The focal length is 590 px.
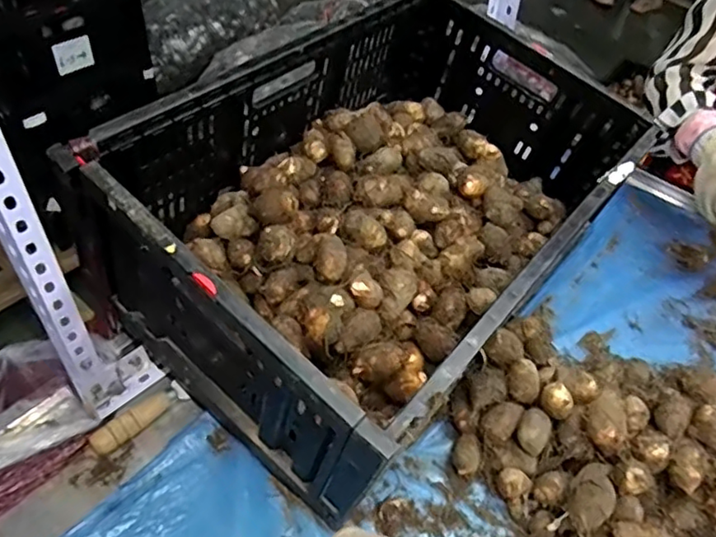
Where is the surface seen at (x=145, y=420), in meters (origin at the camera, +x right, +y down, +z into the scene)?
(-0.229, 0.163, 0.630)

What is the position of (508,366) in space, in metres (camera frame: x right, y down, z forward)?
(0.172, 0.112, 0.668)

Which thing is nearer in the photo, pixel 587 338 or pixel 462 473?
pixel 462 473

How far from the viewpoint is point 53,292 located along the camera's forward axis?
535 mm

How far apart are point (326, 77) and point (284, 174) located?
0.152 meters

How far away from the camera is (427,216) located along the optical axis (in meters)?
0.728

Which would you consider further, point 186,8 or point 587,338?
point 186,8

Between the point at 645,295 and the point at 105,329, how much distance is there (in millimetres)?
727

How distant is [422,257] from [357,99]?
0.313 m

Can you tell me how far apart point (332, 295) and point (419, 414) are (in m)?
0.219

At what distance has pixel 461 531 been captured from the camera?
601 millimetres

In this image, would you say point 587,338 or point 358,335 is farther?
point 587,338

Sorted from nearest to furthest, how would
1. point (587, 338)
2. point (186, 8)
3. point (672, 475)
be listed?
1. point (672, 475)
2. point (587, 338)
3. point (186, 8)

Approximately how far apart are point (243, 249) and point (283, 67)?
220 millimetres

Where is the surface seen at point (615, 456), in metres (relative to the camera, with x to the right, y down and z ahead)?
(0.264, 0.193, 0.602)

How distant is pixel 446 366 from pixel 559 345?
36.1 centimetres

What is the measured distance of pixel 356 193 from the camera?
0.745m

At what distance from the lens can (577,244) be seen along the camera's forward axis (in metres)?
0.870

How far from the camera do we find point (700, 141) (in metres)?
0.800

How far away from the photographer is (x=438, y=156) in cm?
77.2

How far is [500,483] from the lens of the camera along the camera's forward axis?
24.29 inches

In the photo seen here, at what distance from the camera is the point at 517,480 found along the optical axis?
0.613m

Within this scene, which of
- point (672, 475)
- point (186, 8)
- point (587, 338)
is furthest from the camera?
point (186, 8)
